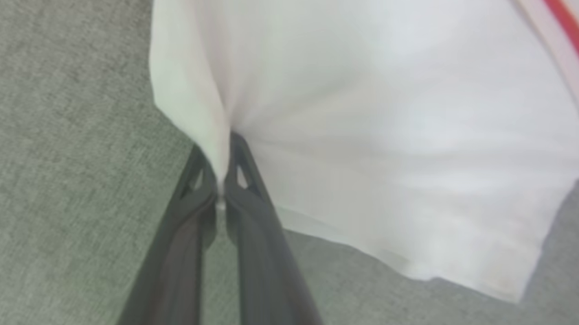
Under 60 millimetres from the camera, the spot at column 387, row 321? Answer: no
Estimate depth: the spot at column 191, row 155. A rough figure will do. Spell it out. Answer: ninety-two millimetres
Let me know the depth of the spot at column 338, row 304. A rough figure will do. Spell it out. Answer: one hundred seventeen millimetres
